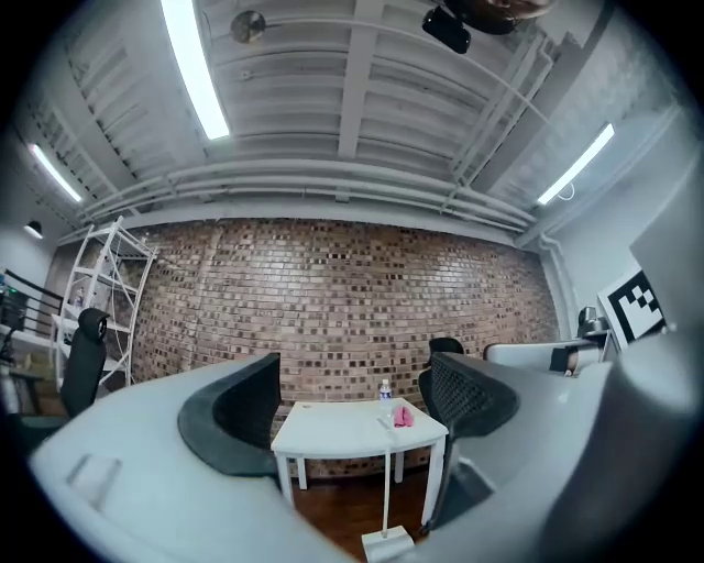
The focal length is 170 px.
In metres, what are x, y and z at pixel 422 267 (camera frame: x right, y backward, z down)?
(0.666, -1.538, -0.092)

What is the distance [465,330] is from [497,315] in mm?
538

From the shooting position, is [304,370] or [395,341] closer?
[304,370]

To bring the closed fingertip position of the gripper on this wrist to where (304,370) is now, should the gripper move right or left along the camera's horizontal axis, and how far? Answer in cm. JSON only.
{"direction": "left", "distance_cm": 36.8}

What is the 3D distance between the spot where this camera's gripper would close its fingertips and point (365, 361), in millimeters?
1197

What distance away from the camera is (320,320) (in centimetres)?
122.4

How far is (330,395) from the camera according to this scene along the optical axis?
1.03m

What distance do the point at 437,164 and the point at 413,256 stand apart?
1.09 metres

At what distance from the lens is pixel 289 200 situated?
1.61 m

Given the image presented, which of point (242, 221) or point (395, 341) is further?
point (242, 221)

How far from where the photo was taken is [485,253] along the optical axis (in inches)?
69.74

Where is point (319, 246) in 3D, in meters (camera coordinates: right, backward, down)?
(-0.314, -1.461, -0.275)

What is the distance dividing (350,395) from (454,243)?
1.86 meters

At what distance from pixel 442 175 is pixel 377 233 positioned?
1097mm

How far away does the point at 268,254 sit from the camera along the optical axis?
1.36 metres

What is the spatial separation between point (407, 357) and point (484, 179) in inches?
82.45

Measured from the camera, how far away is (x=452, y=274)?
1563 millimetres

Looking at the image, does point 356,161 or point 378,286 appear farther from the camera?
point 356,161

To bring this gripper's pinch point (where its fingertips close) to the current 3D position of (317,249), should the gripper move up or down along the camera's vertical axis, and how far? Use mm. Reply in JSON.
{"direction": "up", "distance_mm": 306}

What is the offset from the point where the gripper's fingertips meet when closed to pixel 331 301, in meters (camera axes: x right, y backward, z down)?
(-0.188, -1.182, 0.142)

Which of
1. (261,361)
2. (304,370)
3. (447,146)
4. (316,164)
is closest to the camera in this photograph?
(261,361)

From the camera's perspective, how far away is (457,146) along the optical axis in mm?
1270

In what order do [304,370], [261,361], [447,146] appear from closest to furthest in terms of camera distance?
1. [261,361]
2. [304,370]
3. [447,146]

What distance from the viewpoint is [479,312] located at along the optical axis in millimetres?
1437

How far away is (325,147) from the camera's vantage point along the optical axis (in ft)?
4.50

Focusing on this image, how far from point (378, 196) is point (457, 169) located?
86.3 cm

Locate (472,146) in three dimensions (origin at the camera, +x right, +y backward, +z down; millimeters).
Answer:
(1048, -1051, -1162)
